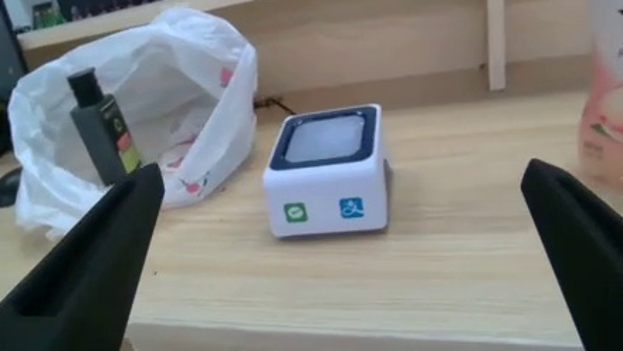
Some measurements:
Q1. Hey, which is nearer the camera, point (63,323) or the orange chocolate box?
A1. Can't see any orange chocolate box

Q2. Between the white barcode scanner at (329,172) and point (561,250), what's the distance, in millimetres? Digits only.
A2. 257

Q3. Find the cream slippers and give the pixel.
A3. Not in the image

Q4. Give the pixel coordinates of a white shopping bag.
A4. (179,104)

